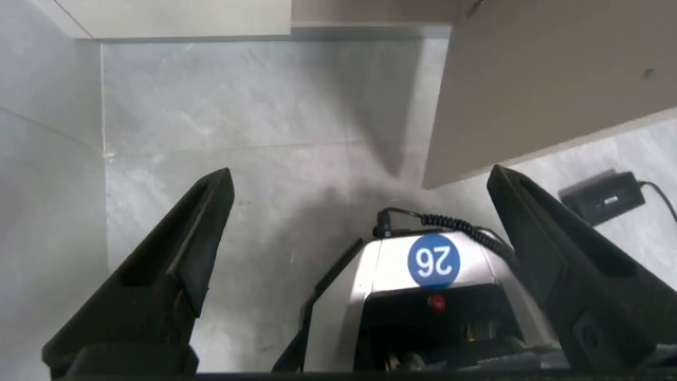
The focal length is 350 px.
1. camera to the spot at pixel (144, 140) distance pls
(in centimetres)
Roughly 81.6 centimetres.
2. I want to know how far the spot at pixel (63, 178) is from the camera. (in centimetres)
Roughly 64.9 centimetres.
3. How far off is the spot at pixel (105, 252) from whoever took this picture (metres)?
Roughly 0.790 metres.
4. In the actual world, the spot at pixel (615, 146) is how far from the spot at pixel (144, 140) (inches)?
Roughly 49.8 inches.
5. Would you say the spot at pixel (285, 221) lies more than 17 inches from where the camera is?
Yes.
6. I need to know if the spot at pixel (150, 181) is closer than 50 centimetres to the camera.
No.
